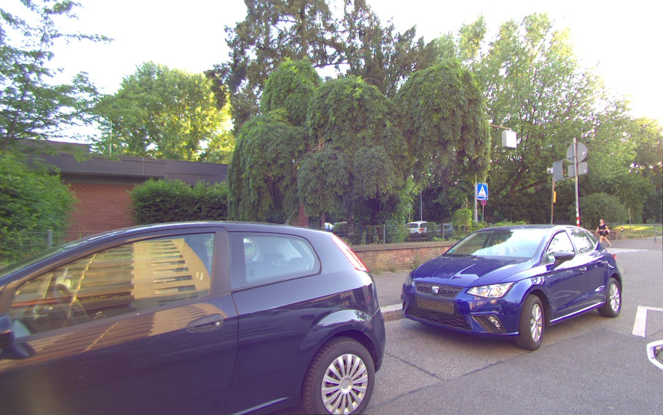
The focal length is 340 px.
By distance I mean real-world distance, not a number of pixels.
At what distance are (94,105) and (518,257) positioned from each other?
10.4 meters

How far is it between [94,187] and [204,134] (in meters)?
31.3

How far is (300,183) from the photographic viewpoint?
29.0ft

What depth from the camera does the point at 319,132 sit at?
9598 millimetres

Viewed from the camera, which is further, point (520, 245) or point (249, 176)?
point (249, 176)

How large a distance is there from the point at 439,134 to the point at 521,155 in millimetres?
24895

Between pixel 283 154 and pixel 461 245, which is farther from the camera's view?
pixel 283 154

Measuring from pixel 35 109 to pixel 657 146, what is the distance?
94.5 m

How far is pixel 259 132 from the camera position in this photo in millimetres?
9729

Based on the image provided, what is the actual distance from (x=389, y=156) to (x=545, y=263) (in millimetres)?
5258

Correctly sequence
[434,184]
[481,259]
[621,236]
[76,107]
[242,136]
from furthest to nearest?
[434,184] > [621,236] > [242,136] > [76,107] > [481,259]

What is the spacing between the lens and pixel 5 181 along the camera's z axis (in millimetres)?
5615

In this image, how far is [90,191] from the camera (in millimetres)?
14326

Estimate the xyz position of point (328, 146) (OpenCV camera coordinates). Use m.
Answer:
(-0.14, -1.64, 9.14)

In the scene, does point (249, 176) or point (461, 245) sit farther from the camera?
point (249, 176)

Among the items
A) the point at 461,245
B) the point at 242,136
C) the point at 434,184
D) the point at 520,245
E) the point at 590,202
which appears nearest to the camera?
the point at 461,245

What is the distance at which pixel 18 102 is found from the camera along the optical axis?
7.18 metres

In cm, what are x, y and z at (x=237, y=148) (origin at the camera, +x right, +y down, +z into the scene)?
(-299, -182, 1050)

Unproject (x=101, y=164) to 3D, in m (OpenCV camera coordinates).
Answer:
(-9.47, -1.80, 13.83)

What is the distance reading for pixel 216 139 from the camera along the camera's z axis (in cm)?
4620

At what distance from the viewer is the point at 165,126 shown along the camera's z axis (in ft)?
138

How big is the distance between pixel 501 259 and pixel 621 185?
35483mm

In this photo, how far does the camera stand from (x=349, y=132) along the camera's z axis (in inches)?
367
